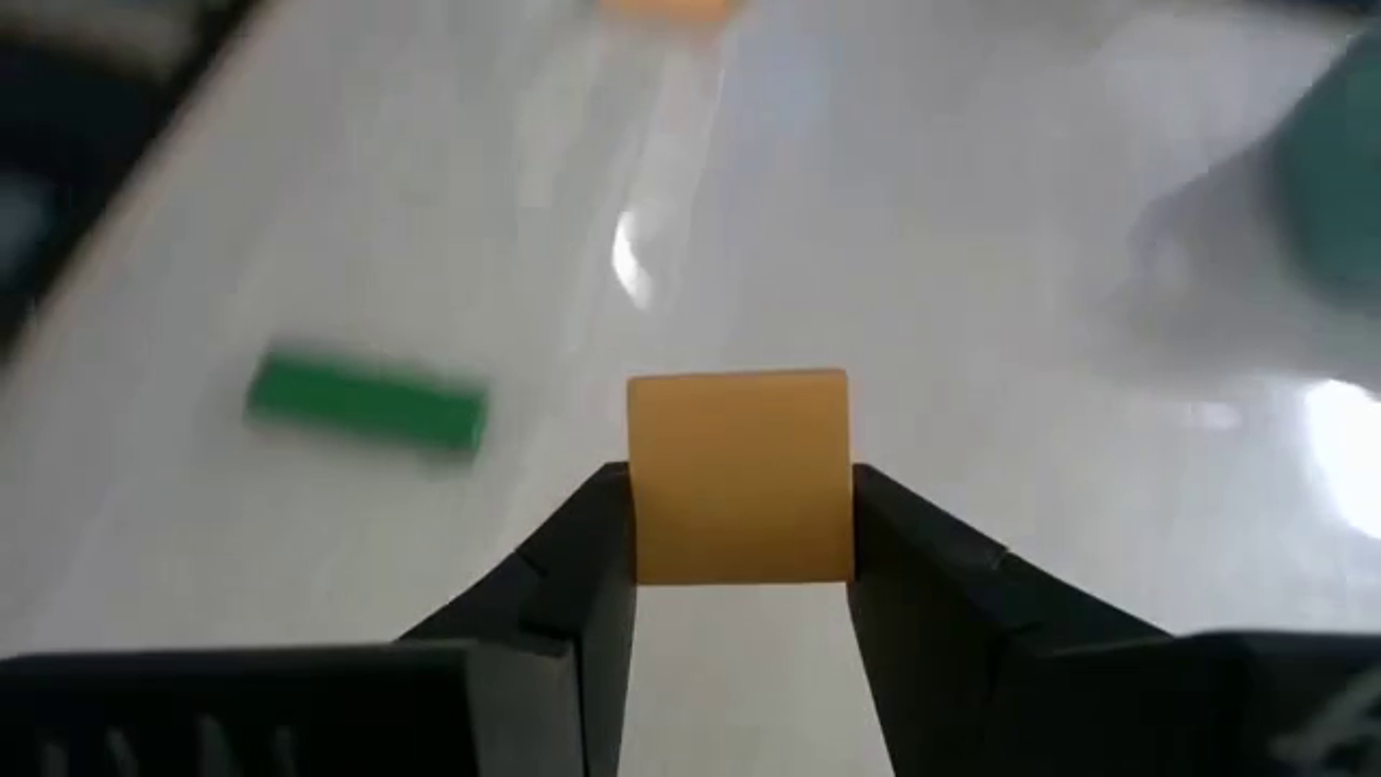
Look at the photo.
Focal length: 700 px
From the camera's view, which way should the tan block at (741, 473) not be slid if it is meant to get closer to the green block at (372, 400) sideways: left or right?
right

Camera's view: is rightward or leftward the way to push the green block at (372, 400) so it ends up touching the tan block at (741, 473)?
rightward

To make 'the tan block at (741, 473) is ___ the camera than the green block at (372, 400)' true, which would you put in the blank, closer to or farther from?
closer to

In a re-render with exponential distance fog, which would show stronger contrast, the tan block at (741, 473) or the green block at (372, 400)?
the tan block

